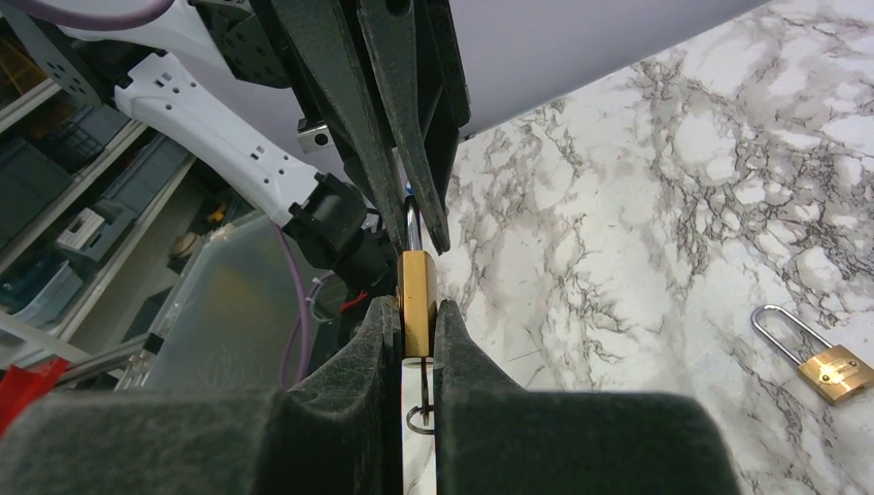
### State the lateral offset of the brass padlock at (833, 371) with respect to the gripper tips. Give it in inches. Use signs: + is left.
-9.6

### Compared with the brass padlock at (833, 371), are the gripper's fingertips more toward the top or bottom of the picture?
top

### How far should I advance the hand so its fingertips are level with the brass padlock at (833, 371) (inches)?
1.3

